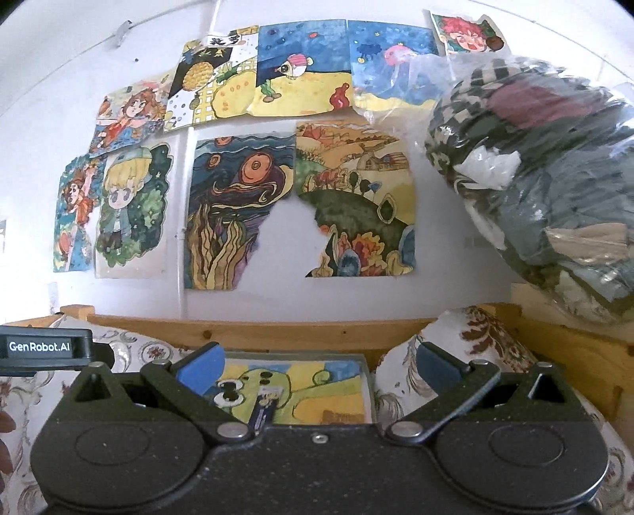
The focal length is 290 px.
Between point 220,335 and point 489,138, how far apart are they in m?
0.59

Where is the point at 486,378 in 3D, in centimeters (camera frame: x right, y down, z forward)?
(4.9, 3.1, 7.4)

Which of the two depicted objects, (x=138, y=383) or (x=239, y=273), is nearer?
(x=138, y=383)

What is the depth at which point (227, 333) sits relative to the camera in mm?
578

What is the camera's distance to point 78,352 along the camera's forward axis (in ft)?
0.35

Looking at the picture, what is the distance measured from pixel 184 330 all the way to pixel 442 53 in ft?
3.20

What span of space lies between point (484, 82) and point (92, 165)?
39.58 inches

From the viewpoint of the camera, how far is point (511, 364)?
33.8 centimetres

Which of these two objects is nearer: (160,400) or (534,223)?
(160,400)

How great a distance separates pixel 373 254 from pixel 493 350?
1.126ft

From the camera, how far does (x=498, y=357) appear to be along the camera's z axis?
33.3cm

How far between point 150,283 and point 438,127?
2.306 feet

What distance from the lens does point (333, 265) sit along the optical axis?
2.085ft

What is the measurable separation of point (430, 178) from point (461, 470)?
2.206 feet

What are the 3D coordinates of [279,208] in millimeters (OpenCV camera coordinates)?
(-91, -141, 638)

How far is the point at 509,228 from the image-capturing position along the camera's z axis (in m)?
0.37

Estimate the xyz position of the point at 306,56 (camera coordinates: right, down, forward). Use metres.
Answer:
(-0.037, -0.574, 0.630)

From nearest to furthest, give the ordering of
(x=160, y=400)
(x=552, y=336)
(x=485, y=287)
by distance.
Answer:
(x=160, y=400) < (x=552, y=336) < (x=485, y=287)

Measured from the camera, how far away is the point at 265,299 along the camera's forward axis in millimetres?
642

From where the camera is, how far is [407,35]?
2.028ft

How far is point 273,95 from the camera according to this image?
62.9cm

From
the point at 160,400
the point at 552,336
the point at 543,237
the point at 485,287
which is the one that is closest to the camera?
the point at 160,400

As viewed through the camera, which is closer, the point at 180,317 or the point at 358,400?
the point at 358,400
